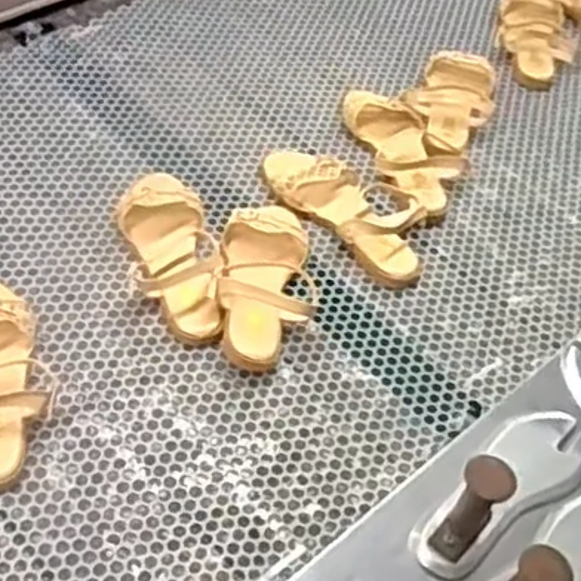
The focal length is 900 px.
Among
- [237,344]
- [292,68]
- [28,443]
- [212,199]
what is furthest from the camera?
[292,68]

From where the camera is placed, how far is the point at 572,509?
2.839ft

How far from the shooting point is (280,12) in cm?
142.4

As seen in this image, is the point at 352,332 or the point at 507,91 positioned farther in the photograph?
the point at 507,91

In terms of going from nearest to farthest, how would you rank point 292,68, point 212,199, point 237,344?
point 237,344
point 212,199
point 292,68

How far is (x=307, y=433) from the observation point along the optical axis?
917 millimetres

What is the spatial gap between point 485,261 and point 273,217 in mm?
271

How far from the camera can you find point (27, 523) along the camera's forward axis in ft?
2.638

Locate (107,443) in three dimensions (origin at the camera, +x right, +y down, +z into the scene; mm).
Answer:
(-181, 151, 872)

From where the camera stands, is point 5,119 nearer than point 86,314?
No

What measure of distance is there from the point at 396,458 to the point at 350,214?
1.099 feet

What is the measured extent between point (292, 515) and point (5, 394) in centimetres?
30.2

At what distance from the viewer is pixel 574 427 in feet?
3.063

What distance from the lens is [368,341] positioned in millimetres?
1015

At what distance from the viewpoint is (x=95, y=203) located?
1081 millimetres

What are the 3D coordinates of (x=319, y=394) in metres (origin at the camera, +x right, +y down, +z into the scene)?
(0.028, 0.110, 0.951)

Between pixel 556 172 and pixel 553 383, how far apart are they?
1.260 ft

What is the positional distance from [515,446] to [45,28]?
2.837ft

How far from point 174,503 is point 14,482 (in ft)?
0.498

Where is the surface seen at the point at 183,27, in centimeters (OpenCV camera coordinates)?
(-16.4, -39.6, 135.1)

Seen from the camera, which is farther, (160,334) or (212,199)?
(212,199)

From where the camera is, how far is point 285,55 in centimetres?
137.7

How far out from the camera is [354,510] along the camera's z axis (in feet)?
2.838
